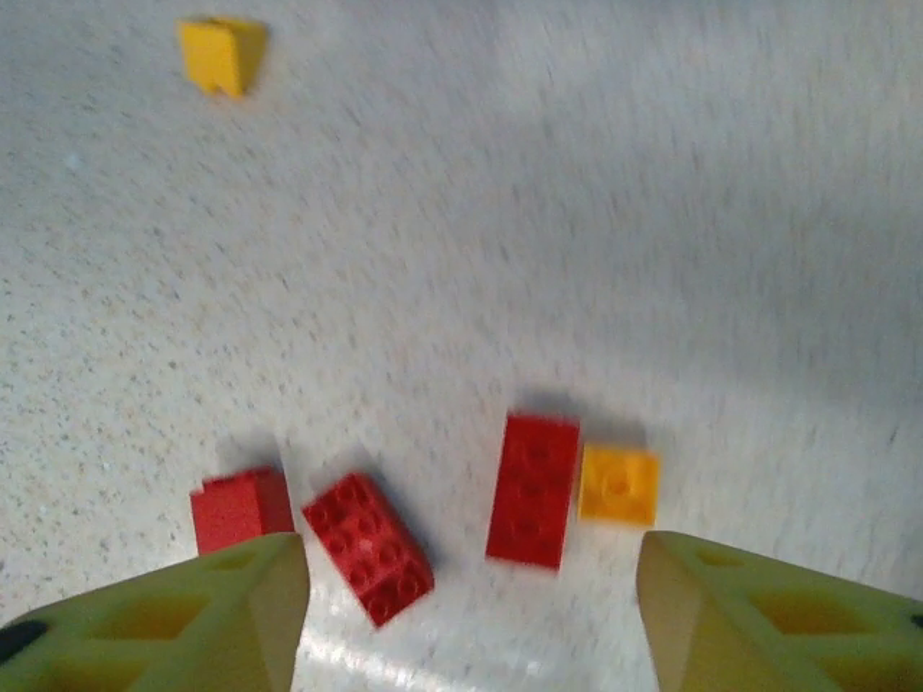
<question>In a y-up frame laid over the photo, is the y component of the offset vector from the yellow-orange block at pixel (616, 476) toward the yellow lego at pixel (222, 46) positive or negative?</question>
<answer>positive</answer>
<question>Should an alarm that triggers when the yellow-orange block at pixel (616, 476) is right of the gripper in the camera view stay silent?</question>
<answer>no</answer>
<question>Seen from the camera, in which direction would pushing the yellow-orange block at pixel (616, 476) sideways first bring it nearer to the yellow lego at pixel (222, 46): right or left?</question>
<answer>left</answer>
